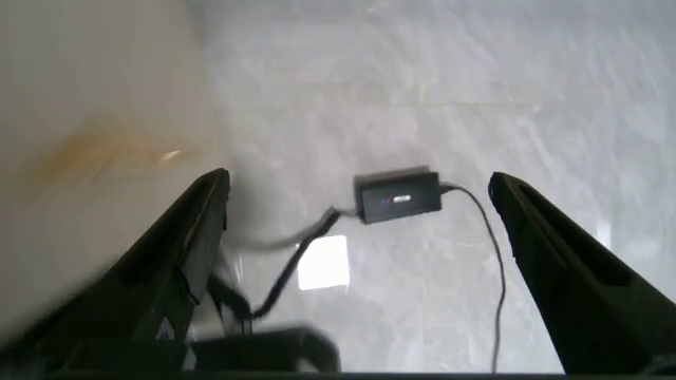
How far back from the lens is the corded black power adapter at 399,197, in inches?
Answer:
32.1
How far back from the lens is the point at 308,187, in inches?
Answer:
32.6
How far back from the lens is the point at 627,110, in inches?
Answer:
37.6
How far back from the lens is the point at 399,119, in inches?
Answer:
33.7
How far back from the lens is the point at 304,53, in inches?
Answer:
32.0
How far back from the lens is the point at 393,343, in inches?
Answer:
35.4
I need to know: is the point at 313,139 over 20in from the camera? (yes/no)
Answer:
yes
